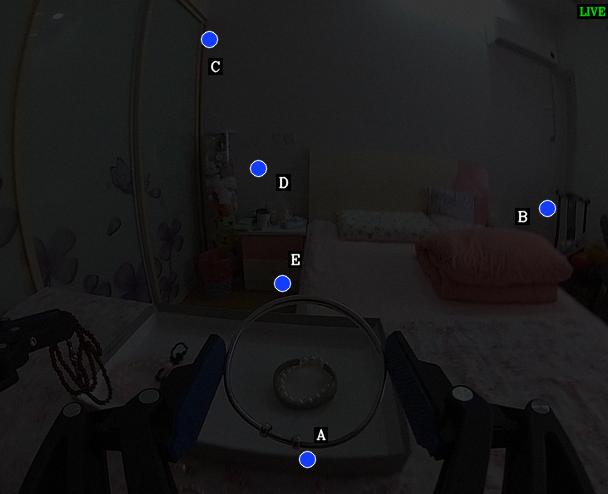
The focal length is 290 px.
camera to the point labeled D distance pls Somewhere near 2.22 meters.
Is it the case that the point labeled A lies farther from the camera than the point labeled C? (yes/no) No
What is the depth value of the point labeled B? The point labeled B sits about 2.13 meters away.
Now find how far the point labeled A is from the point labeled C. Looks like 2.71 meters.
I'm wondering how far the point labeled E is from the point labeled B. The distance is about 2.70 meters.
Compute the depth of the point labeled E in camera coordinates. Looks like 2.09 meters.
